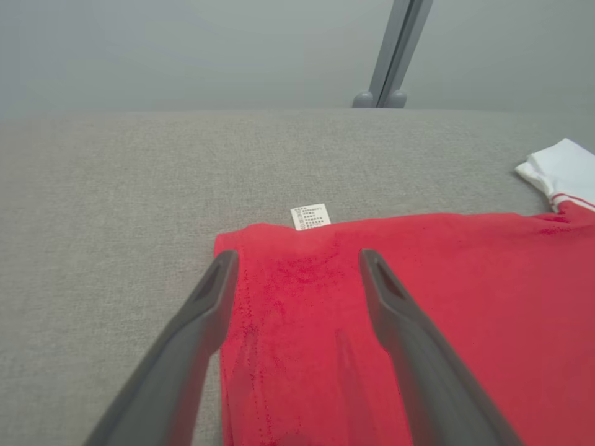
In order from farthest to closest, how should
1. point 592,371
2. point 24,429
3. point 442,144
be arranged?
point 442,144, point 592,371, point 24,429

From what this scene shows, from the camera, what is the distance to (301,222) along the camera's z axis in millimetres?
207

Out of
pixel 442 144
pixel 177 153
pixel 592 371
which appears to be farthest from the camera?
pixel 442 144

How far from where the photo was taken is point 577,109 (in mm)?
690

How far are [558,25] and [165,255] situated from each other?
767mm

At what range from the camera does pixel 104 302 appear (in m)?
0.163

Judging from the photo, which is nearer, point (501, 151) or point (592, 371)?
point (592, 371)

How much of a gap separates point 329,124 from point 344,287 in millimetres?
186

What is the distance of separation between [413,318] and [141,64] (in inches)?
22.57

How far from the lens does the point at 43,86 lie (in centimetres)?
49.2

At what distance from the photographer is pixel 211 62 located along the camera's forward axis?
1.668 ft

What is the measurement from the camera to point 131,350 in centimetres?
14.8

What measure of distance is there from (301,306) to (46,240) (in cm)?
16.4

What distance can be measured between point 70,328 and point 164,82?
0.480 metres

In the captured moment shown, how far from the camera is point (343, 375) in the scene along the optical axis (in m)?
0.145

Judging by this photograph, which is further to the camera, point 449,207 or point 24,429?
point 449,207

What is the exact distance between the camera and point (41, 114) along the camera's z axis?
52.5cm

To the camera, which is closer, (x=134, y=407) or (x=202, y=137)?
(x=134, y=407)

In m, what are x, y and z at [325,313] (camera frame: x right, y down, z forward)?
(0.016, 0.050, 0.165)

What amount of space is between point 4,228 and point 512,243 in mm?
334

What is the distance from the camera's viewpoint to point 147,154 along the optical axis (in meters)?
0.246

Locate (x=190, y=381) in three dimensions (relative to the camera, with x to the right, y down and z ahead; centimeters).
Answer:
(-2.4, 3.6, 6.8)

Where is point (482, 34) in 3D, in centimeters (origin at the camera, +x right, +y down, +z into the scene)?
(33.2, -34.0, 54.1)
